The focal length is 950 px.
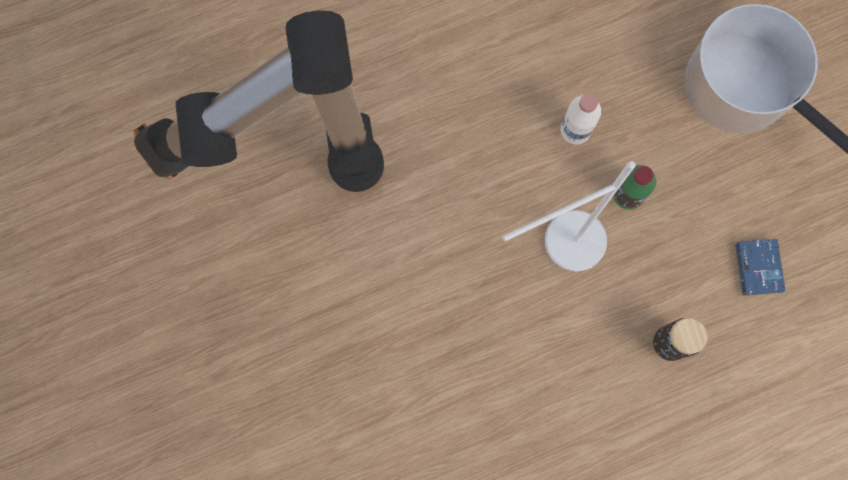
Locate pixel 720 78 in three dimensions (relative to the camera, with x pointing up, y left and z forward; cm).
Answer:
(29.5, -54.2, 173.8)

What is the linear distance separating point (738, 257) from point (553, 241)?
1.066 feet

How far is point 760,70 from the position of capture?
1741 millimetres

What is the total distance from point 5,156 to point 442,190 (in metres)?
0.791

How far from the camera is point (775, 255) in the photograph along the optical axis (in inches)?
65.01

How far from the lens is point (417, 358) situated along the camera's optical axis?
163.9 centimetres

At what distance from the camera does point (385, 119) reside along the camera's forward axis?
5.671ft

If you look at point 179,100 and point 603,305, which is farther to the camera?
point 603,305

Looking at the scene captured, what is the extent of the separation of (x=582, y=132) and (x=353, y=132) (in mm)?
431

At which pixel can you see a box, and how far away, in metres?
[760,267], 1.647 metres

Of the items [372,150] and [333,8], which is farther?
[333,8]

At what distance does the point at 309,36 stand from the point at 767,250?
0.920 m

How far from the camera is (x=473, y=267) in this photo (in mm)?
1671

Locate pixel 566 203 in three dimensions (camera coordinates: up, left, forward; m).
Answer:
(0.065, -0.254, 1.695)

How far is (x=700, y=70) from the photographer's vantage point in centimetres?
163.4

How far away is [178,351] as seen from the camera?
1643mm

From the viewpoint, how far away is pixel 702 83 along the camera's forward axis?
1643 millimetres

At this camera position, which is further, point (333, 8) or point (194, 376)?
point (333, 8)

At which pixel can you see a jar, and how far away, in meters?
(680, 339), 1.517 meters
